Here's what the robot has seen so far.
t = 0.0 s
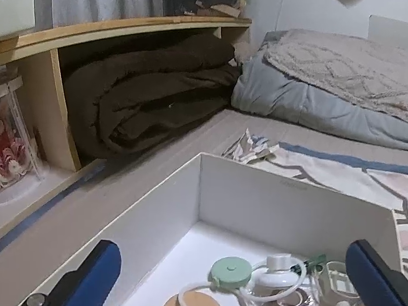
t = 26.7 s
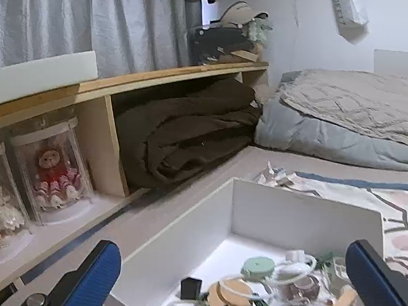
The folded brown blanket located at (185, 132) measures 21 centimetres across.
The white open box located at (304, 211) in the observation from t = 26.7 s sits 43 centimetres from the camera.
